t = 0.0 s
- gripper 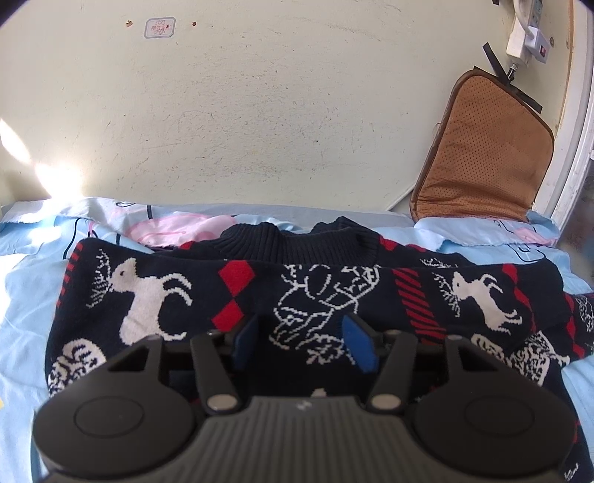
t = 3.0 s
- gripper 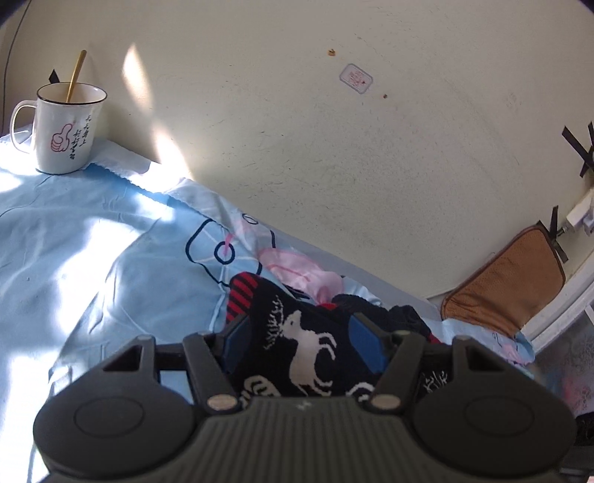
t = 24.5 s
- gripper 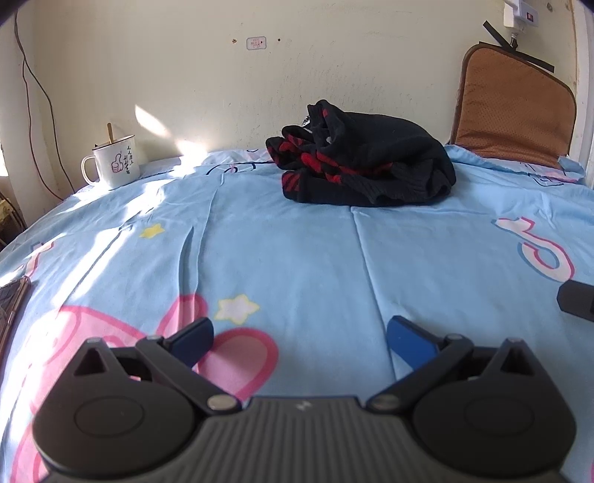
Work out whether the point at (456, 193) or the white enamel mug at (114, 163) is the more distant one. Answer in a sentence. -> I'd go with the white enamel mug at (114, 163).
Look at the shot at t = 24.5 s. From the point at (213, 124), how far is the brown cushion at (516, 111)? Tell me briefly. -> About 23.2 inches.
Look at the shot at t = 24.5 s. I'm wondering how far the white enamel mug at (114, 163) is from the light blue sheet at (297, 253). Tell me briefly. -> Best guess: 15.7 inches.
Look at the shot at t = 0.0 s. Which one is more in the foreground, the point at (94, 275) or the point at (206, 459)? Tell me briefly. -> Should be the point at (206, 459).
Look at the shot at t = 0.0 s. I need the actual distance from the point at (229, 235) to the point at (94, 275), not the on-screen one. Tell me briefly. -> 4.2 inches or so.
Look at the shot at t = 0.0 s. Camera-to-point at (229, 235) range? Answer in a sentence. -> That's 8.1 inches.
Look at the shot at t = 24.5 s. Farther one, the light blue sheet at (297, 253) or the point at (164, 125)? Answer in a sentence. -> The point at (164, 125) sits farther back.
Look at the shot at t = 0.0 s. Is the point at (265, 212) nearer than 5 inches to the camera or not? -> no
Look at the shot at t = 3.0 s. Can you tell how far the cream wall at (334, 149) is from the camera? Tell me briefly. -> About 11.9 inches.
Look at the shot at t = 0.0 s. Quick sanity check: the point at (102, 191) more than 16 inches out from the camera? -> no
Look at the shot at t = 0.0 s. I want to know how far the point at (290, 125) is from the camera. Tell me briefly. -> 11.4 inches, roughly.
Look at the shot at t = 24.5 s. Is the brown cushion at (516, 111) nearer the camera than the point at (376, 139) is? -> no
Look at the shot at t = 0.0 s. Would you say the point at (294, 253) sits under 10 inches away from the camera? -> yes
